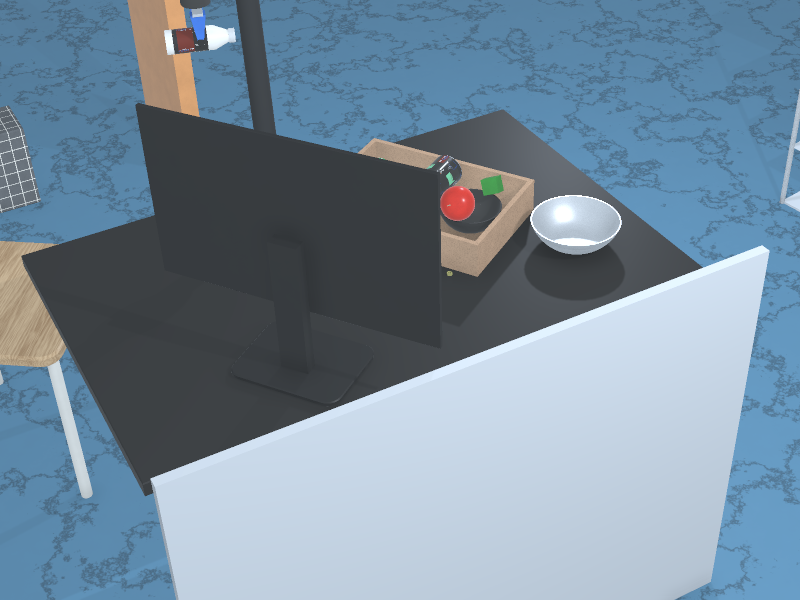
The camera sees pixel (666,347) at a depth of 7.6ft.
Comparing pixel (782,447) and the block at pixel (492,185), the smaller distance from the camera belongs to the block at pixel (492,185).
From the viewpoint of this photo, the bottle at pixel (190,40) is 8.7ft away.
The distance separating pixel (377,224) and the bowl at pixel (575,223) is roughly 2.3ft.
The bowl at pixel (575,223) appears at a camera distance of 8.6ft.
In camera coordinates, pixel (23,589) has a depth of 9.6ft.
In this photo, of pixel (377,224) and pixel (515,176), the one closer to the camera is pixel (377,224).
